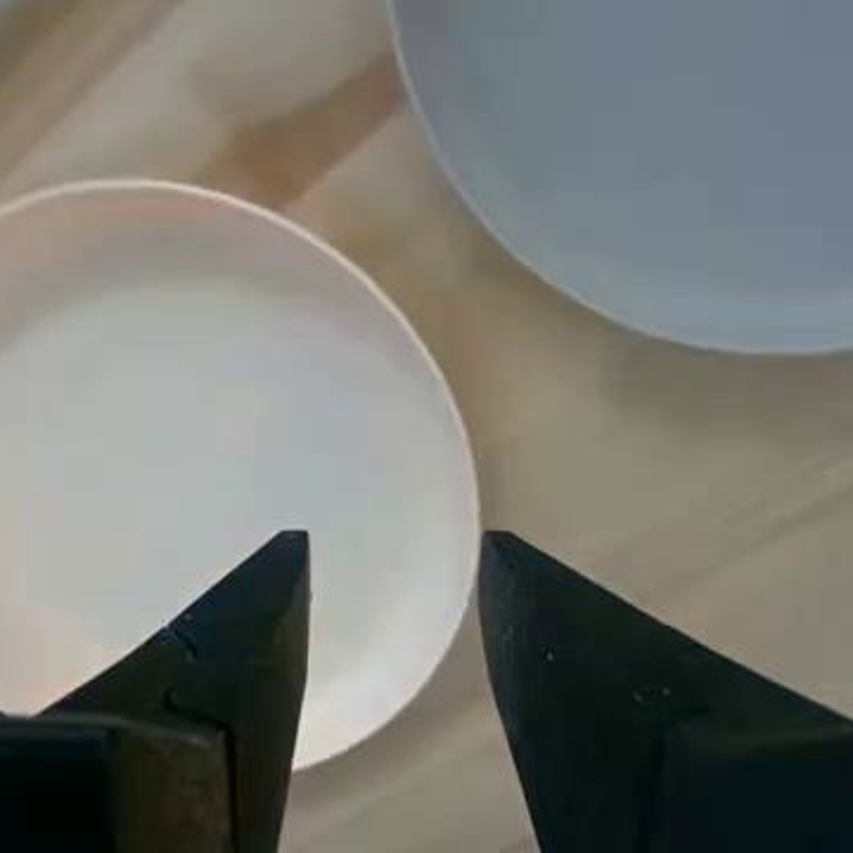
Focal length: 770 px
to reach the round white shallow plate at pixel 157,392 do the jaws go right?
no
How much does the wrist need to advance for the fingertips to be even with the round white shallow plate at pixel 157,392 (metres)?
That'd be 0.126 metres.
